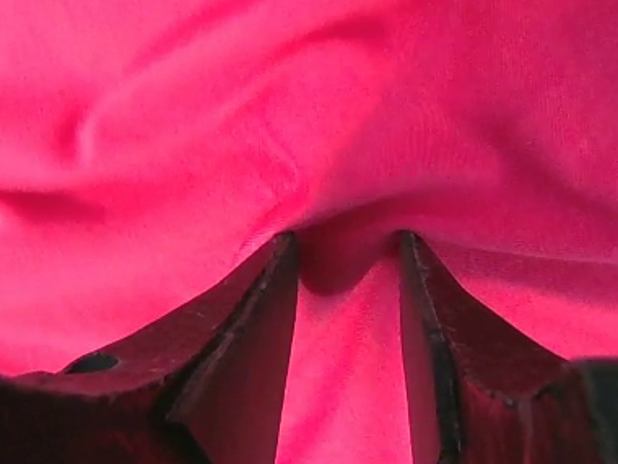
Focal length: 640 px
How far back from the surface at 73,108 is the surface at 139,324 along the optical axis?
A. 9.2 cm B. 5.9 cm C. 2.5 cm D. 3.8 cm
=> C
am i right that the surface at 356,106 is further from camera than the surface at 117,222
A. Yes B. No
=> B
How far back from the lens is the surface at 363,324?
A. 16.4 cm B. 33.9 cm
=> A
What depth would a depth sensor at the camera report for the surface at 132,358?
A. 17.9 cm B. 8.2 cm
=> B
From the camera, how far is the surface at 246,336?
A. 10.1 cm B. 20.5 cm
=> A
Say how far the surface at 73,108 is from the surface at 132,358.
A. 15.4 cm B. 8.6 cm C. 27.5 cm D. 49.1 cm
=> B
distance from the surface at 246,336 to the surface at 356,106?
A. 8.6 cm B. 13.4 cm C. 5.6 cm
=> C
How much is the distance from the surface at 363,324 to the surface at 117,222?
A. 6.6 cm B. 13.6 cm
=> A
